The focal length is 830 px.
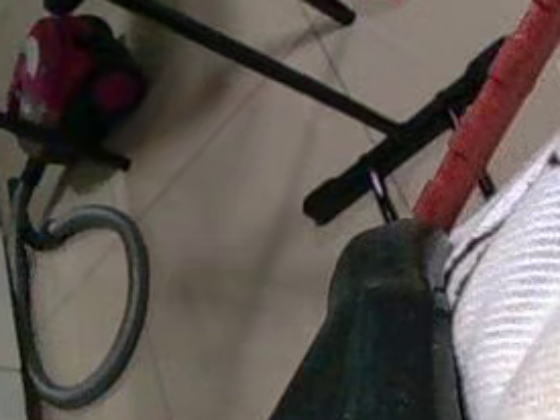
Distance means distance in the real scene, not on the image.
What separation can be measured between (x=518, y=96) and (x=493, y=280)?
0.095 metres

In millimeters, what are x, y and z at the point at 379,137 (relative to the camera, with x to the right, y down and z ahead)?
(131, -94, 1070)

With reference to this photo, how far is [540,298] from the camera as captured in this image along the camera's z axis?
66mm

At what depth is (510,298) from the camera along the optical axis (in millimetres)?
68

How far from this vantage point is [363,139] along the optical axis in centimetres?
109.1

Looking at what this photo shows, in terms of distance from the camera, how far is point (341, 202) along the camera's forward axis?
1080 millimetres

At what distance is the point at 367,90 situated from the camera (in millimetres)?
1107

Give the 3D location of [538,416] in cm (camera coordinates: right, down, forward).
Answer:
(1.9, 1.5, 5.9)

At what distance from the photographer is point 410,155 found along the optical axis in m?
1.032

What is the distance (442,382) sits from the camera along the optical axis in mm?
64

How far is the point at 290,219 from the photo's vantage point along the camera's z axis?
3.776ft

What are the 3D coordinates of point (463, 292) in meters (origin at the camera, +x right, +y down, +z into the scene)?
(0.017, 0.008, 0.075)

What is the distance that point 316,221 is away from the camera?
1111mm
